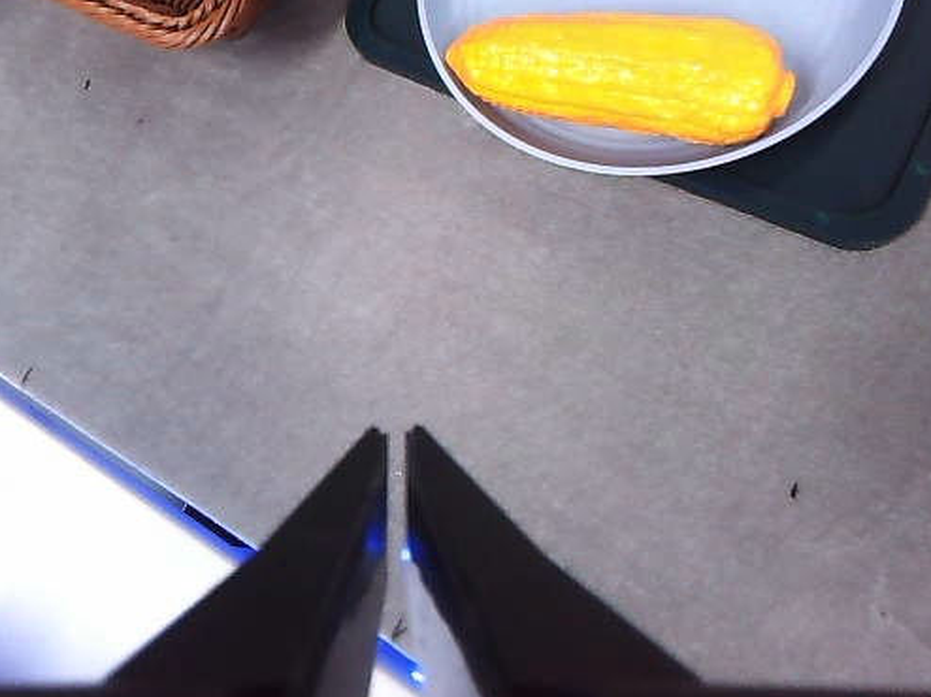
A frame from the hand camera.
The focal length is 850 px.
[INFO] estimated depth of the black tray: 0.34 m
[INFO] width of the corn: 0.05 m
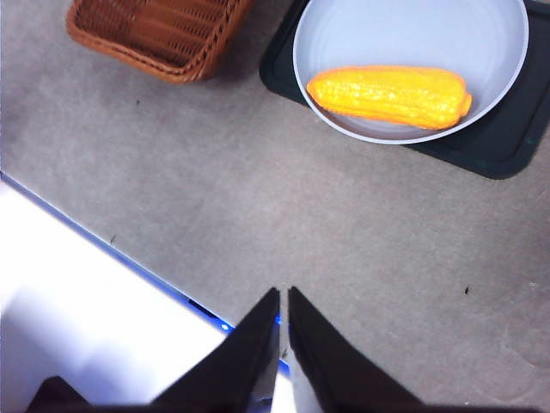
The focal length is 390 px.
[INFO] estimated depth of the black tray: 0.33 m
